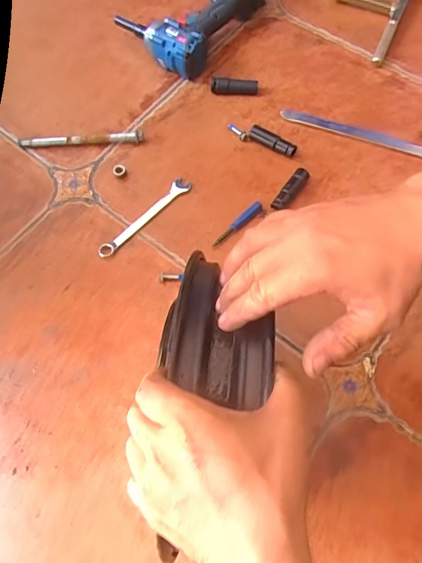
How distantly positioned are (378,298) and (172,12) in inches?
29.42

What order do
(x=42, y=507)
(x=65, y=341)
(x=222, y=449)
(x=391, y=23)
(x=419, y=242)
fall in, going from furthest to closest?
(x=391, y=23) → (x=65, y=341) → (x=42, y=507) → (x=419, y=242) → (x=222, y=449)

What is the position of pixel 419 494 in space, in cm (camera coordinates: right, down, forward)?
(23.5, 23.9, 47.2)

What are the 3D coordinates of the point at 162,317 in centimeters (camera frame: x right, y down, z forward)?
(-6.6, 4.9, 56.6)

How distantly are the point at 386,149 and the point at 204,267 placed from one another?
42.3 cm

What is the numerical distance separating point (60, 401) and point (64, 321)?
0.344ft

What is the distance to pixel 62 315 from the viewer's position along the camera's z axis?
56.9 cm

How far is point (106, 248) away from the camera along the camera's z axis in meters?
0.597

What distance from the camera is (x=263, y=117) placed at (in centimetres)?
67.7

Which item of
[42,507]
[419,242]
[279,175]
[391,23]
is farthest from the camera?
[391,23]

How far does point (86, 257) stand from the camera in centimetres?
60.0

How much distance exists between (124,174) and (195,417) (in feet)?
1.633

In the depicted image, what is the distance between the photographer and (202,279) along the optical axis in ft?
1.210

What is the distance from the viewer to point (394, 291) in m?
0.247

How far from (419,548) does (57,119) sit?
30.09 inches

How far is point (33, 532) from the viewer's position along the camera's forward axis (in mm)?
476

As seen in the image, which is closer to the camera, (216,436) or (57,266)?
(216,436)

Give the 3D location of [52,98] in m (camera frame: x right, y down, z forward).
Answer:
(-0.262, -0.303, 0.692)

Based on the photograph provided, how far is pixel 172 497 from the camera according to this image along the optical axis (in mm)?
224

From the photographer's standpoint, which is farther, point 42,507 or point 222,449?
point 42,507

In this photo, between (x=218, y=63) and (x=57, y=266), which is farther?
(x=218, y=63)

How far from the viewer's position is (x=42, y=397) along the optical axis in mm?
532

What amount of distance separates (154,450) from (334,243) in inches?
6.14
